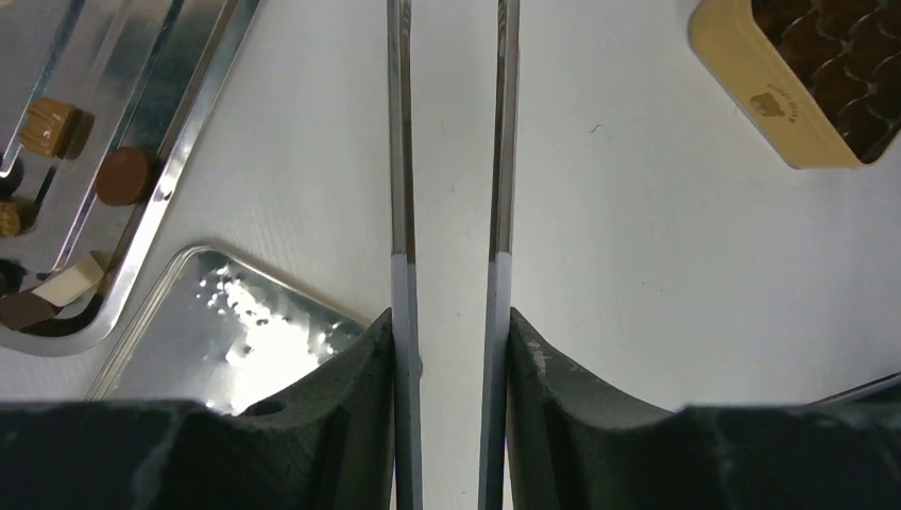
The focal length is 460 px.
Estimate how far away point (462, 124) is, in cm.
33.0
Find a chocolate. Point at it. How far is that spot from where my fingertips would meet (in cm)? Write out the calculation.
Where the fingertips would meet: at (451, 314), depth: about 14.9 cm
Chocolate: at (123, 174), depth: about 26.6 cm
Ahead = object depth - fingertip depth = 26.6 - 14.9 = 11.7 cm
Right of the fingertips: about -19.4 cm
Down from the fingertips: about -6.7 cm
Straight-line distance = sqrt(ahead^2 + right^2 + down^2) = sqrt(11.7^2 + (-19.4)^2 + (-6.7)^2) = 23.6 cm
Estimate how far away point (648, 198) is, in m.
0.378
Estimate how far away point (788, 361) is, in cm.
44.7
